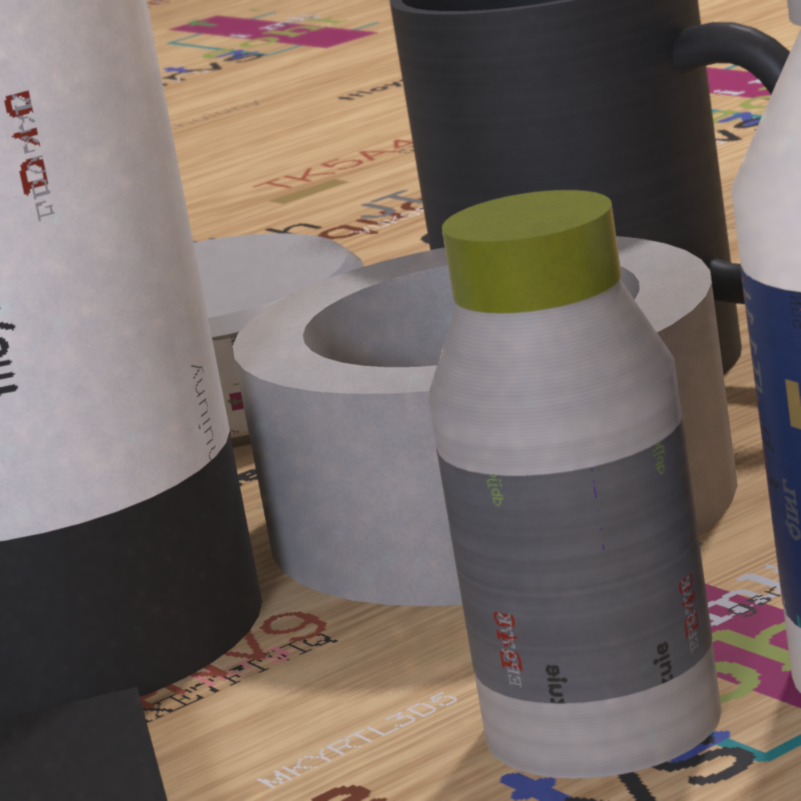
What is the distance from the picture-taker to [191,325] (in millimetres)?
542

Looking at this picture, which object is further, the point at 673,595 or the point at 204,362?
the point at 204,362

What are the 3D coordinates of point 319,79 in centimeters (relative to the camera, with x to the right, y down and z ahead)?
(-3.4, -13.2, 109.5)

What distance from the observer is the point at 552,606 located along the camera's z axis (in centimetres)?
46.6

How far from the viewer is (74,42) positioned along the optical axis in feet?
1.663

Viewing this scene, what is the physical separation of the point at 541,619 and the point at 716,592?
0.086 m

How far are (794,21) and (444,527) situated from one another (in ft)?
0.479

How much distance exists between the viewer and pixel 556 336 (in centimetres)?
45.5

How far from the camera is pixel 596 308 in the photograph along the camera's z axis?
18.04 inches

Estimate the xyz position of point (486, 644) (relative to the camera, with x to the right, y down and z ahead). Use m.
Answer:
(0.015, 0.044, 0.478)

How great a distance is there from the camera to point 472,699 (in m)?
0.515

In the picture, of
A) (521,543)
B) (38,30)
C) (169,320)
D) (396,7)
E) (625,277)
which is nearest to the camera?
(521,543)

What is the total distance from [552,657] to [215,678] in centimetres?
9.9

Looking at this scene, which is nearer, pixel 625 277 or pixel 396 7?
pixel 625 277

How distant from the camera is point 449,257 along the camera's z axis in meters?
0.463

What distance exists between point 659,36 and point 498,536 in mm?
208

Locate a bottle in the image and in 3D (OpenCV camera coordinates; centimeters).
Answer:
(569, 497), at (2.9, 1.7, 45.8)

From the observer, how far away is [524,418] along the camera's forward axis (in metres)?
0.455
